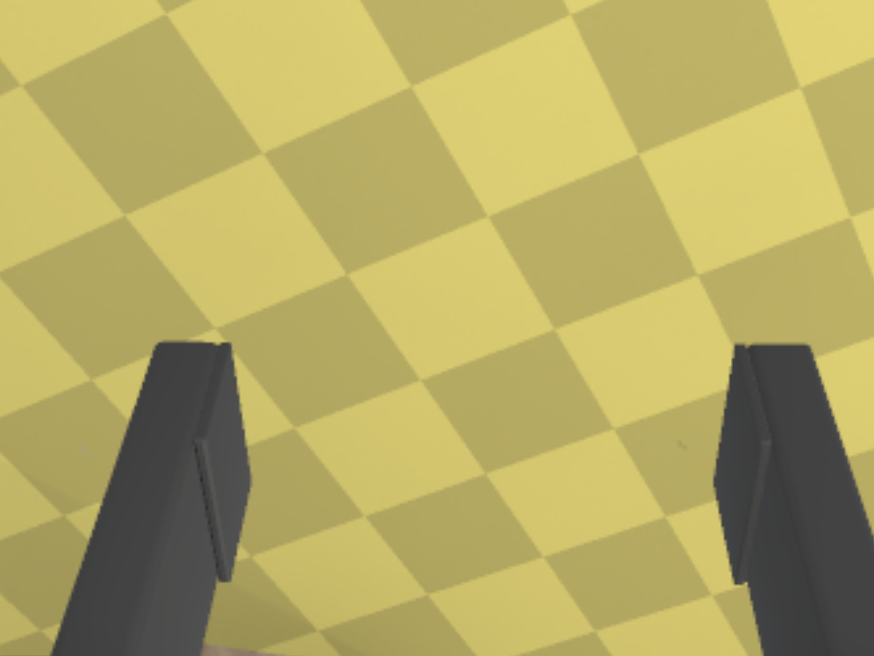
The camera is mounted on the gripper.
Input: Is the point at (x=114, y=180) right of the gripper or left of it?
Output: left
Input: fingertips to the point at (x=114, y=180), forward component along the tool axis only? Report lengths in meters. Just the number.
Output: 0.036
